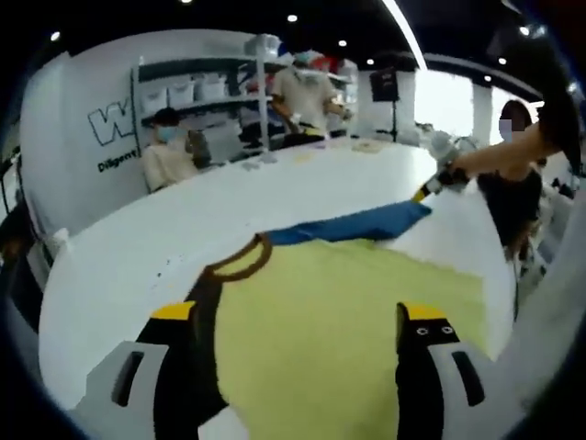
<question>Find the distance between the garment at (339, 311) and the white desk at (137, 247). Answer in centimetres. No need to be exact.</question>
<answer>48 centimetres</answer>
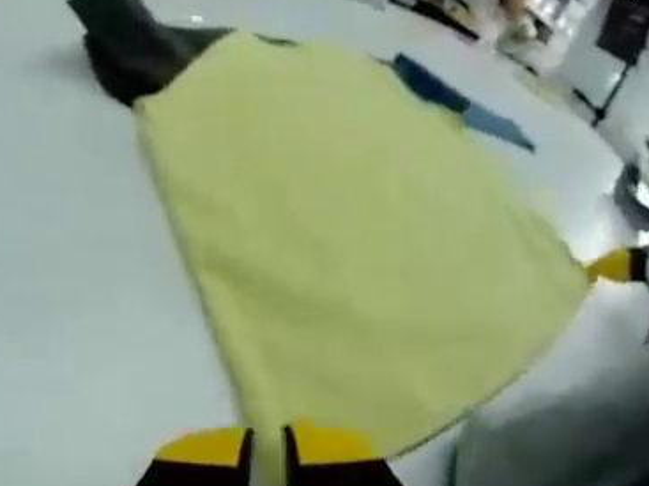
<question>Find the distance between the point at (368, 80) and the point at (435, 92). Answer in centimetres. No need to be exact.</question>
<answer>11 centimetres</answer>
